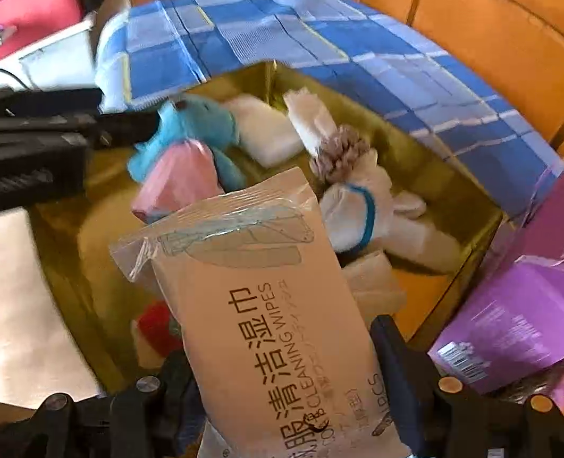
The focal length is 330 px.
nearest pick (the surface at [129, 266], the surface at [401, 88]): surface at [129, 266]
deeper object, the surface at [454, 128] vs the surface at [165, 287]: surface at [454, 128]
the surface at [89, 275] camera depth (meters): 0.224
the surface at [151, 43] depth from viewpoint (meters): 0.436
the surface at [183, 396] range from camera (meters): 0.074
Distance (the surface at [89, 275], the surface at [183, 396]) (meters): 0.196
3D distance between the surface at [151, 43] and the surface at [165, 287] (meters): 0.498
